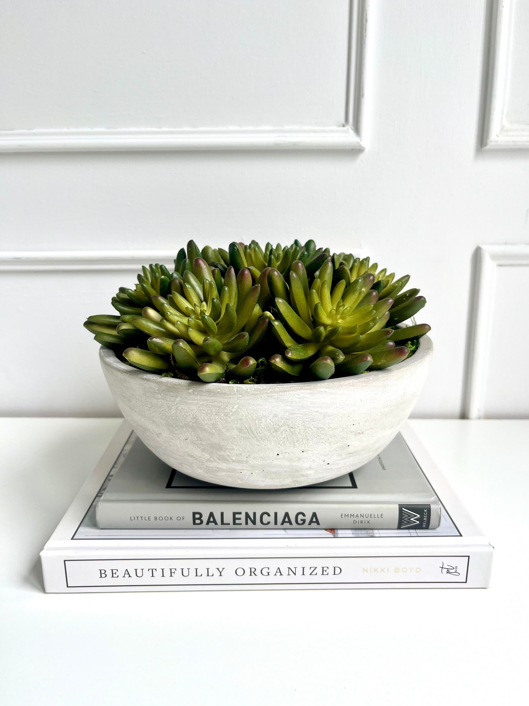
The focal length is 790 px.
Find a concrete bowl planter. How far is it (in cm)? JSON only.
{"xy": [268, 421], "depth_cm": 40.9}
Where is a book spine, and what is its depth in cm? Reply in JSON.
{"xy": [265, 515], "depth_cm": 45.1}
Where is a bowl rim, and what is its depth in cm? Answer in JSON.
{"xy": [305, 385], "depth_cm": 40.6}
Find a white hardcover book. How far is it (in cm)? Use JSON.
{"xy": [260, 548], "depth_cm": 43.7}
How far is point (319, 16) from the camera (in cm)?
60.8
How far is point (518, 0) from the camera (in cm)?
60.5
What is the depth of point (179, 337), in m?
0.424
